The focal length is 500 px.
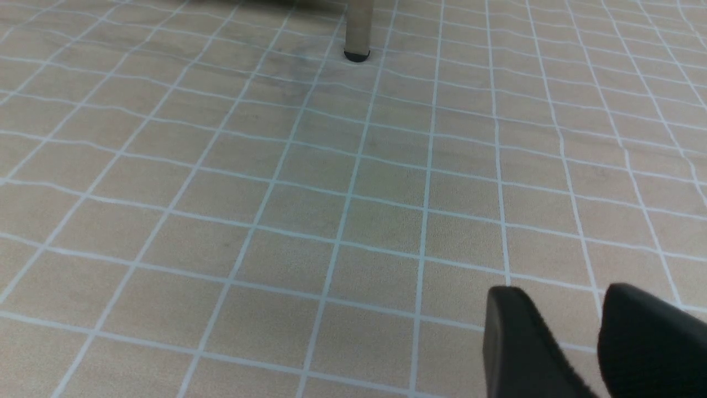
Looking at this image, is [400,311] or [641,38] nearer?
[400,311]

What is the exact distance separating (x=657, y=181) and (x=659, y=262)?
0.083 m

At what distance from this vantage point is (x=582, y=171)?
14.18 inches

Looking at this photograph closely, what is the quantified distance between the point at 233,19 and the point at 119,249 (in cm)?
27.5

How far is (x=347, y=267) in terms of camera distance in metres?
0.273

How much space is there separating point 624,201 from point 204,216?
0.274m

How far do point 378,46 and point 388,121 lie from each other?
4.45 inches

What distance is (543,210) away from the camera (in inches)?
12.82

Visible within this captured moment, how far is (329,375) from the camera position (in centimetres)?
22.8

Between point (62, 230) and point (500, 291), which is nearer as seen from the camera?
point (500, 291)

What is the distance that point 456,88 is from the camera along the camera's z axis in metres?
0.418

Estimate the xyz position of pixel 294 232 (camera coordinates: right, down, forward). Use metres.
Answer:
(-0.040, 0.014, 0.286)

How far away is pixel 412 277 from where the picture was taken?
0.899ft

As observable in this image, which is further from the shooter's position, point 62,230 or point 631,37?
point 631,37

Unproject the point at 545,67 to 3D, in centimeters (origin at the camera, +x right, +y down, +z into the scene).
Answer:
(16.8, -13.0, 46.5)

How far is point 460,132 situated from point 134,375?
267mm

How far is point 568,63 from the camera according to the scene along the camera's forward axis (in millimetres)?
477

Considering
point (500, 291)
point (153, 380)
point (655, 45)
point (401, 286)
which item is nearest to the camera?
point (500, 291)

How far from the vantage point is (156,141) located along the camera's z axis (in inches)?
12.80

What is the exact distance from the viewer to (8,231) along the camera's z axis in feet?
0.856

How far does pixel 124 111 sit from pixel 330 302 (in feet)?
0.669

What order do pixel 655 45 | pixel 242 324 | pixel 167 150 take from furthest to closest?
1. pixel 655 45
2. pixel 167 150
3. pixel 242 324

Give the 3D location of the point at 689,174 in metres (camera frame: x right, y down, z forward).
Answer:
(0.241, -0.025, 0.373)
